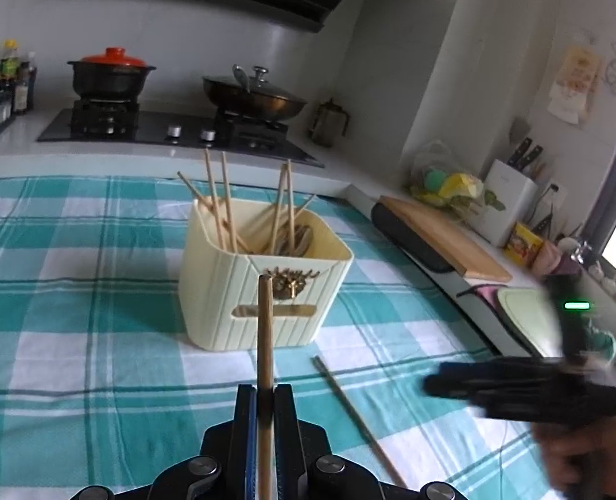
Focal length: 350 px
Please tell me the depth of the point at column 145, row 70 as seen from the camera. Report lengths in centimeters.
Maybe 79.6 centimeters.
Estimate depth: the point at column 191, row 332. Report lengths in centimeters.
Around 35.8 centimeters.
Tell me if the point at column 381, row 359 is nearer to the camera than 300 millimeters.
No
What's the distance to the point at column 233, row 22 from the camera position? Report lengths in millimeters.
About 1072 millimeters from the camera.
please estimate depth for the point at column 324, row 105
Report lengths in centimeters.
Depth: 131.5 centimeters.
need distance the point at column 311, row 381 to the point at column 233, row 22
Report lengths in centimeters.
Best guess: 122.8 centimeters.
